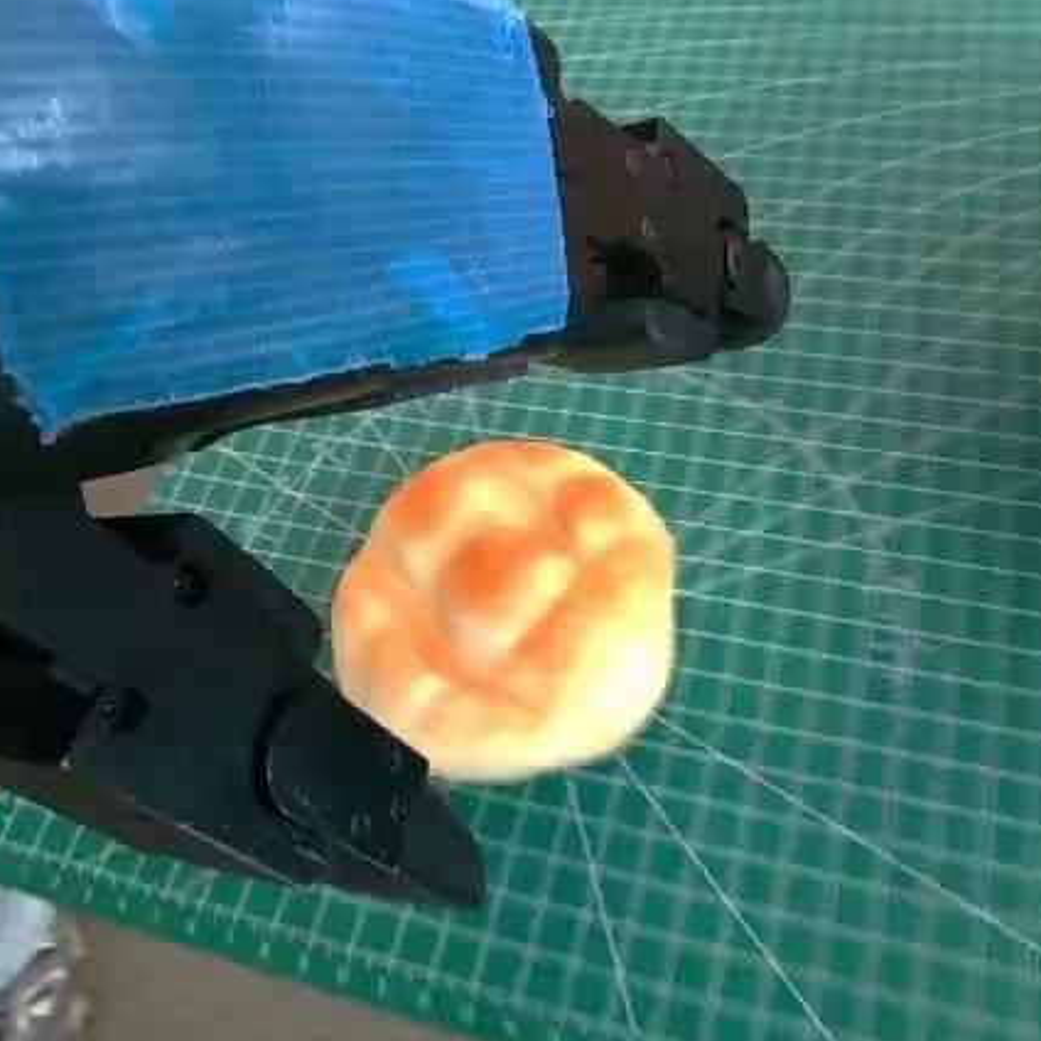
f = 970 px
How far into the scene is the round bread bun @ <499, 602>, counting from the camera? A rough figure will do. It's about 19cm away.
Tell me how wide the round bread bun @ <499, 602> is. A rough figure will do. Around 7cm across.
